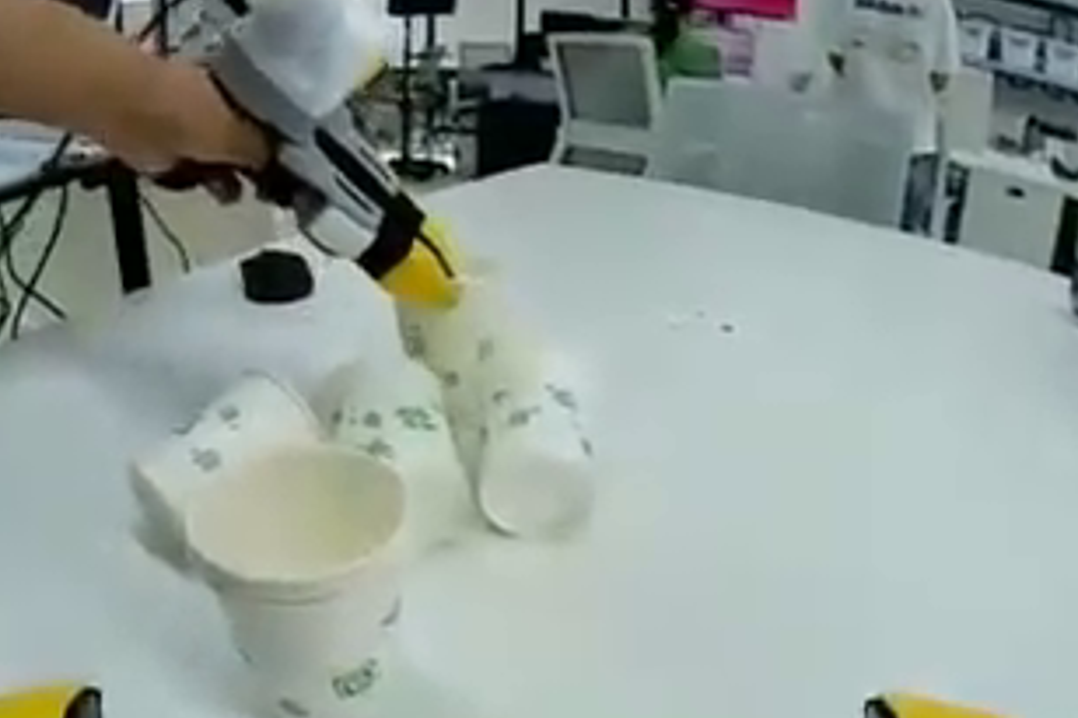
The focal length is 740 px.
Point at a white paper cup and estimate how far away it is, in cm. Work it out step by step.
Pixel: (390, 418)
Edges: (369, 358), (430, 549)
Size in pixels = sqrt((430 - 369)^2 + (549 - 358)^2) = 201 px
Real size ≈ 10.0 cm
Distance from the camera = focal length * real size / size in pixels = 740 * 10.0 / 201 = 36.8 cm
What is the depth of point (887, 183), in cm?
100.9
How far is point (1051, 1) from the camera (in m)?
3.292
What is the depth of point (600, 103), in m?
2.239
